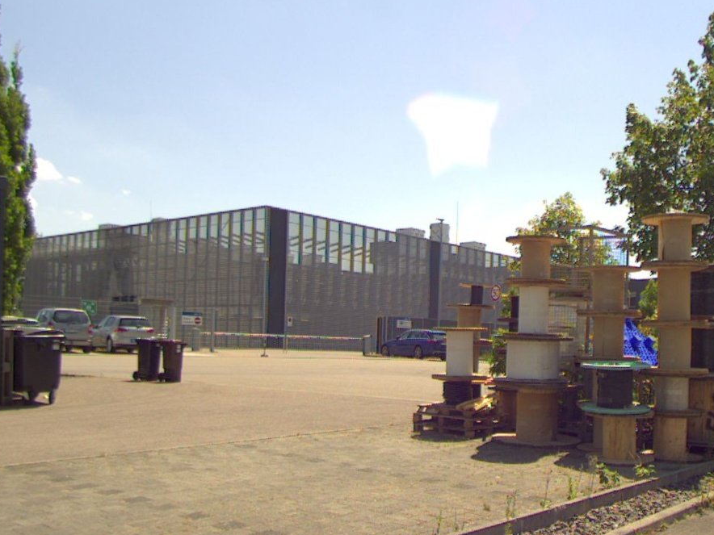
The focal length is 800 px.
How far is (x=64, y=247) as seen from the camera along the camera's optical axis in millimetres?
71347

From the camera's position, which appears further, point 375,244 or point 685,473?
point 375,244

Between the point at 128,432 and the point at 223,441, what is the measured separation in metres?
1.23

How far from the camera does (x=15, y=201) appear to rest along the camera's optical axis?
59.4 feet

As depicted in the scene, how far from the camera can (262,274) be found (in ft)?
174

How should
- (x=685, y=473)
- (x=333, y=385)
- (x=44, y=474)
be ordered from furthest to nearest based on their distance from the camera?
1. (x=333, y=385)
2. (x=685, y=473)
3. (x=44, y=474)

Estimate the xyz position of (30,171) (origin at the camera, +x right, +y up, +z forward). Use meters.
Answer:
(-7.19, 1.99, 18.92)

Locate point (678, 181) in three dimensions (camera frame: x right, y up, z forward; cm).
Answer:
(869, 224, 2100)

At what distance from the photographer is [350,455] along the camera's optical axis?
8.39 metres

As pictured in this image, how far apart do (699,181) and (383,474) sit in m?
15.1

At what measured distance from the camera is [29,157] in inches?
751

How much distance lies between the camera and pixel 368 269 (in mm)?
60754

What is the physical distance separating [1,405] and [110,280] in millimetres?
54866

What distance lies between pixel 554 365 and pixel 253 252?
4375 cm

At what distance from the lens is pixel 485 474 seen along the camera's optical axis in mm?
7501

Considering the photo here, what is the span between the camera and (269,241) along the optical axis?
53803mm

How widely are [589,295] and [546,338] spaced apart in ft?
2.59

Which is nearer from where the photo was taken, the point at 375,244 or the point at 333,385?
the point at 333,385

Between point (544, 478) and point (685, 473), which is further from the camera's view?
point (685, 473)

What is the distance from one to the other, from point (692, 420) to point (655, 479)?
7.92 feet

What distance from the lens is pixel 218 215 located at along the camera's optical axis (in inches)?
2218

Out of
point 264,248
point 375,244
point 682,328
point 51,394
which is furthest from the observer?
point 375,244

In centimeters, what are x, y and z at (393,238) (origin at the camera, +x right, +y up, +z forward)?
(301, 212, 6263)
